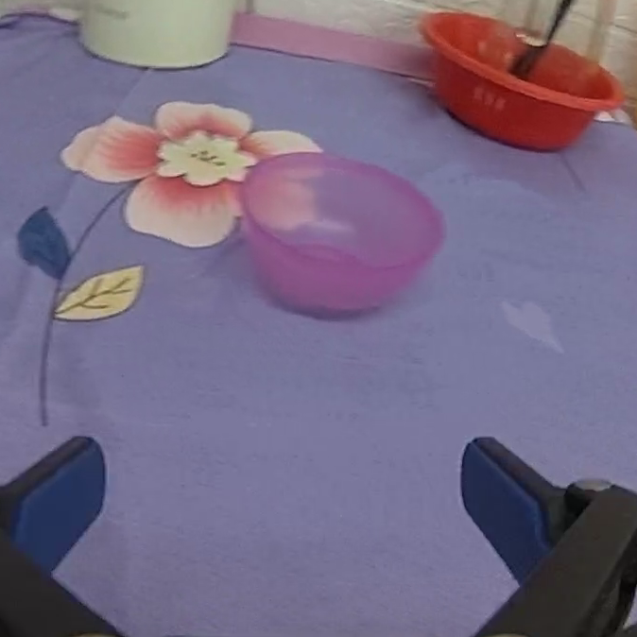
In a list sorted by decreasing x-coordinate, would an object exactly at the image centre come before or after the red bowl at pixel <518, 91>?
after
Is a left pan the correct fix for the red bowl at pixel <518, 91> being off-centre?
no
